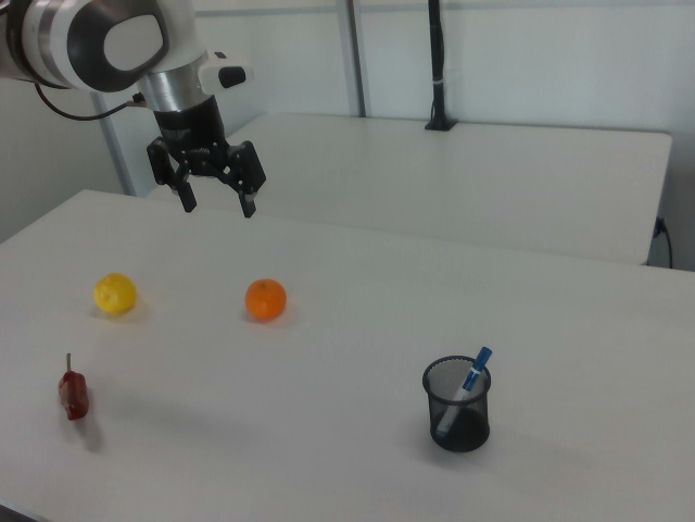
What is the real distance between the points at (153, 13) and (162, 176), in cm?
25.4
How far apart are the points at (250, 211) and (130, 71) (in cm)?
25.8
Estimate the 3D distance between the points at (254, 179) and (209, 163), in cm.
5.9
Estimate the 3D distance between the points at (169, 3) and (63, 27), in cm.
11.8
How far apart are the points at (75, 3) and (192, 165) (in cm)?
25.4
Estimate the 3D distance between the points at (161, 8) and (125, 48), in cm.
7.1
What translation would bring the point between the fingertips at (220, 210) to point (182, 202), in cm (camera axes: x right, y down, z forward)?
-5.1, -1.0, -0.2
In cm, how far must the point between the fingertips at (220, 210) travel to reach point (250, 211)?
5.2
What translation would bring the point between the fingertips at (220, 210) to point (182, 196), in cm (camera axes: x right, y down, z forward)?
-4.9, -1.8, -1.0
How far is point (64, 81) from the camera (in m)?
0.658
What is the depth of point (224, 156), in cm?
81.3
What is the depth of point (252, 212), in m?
0.864
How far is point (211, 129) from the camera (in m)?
0.789
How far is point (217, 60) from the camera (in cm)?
75.9
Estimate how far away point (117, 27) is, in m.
0.630
